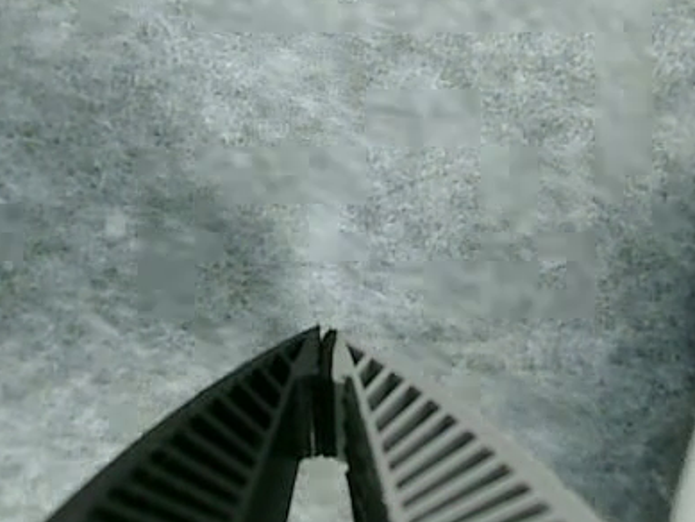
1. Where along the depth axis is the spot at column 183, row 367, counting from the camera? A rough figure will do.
5 inches
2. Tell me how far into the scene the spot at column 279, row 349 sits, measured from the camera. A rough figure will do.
5 inches
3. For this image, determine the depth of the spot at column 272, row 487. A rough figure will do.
4 inches
